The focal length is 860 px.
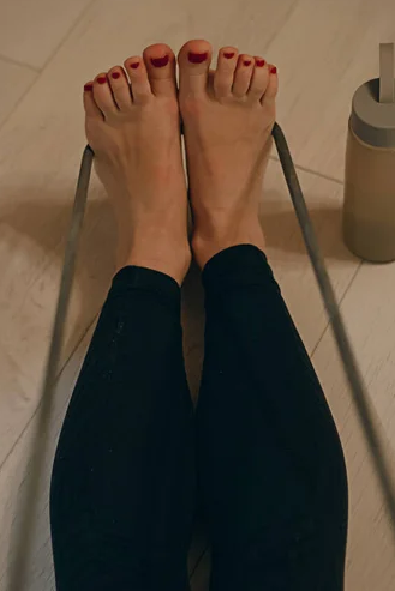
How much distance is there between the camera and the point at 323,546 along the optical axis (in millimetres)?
742

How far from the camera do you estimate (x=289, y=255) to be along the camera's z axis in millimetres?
1056

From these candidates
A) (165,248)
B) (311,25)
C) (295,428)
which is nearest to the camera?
(295,428)

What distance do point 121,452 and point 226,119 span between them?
0.44 meters

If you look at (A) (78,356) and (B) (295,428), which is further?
(A) (78,356)

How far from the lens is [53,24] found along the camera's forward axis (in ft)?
4.12

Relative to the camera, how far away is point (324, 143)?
3.69 feet

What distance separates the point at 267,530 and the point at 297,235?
433mm

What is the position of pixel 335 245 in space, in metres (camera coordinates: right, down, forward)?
(0.17, -0.06, 1.05)

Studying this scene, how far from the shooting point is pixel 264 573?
72 cm

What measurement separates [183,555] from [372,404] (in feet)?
0.95

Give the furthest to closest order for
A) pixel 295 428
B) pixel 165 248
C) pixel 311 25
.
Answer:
pixel 311 25 → pixel 165 248 → pixel 295 428

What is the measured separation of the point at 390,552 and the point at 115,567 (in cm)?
31

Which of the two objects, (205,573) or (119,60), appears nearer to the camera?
(205,573)

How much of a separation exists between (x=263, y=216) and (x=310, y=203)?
61 mm

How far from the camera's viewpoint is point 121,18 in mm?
1250

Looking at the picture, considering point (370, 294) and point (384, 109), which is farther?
point (370, 294)

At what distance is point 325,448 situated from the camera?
783 mm

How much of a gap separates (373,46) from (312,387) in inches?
23.0

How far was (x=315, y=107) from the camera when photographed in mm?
1150

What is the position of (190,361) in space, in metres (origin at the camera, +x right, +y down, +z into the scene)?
(-0.01, 0.08, 1.00)

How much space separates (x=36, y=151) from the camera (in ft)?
3.80

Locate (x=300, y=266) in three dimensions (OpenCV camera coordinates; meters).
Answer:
(0.13, -0.04, 1.05)
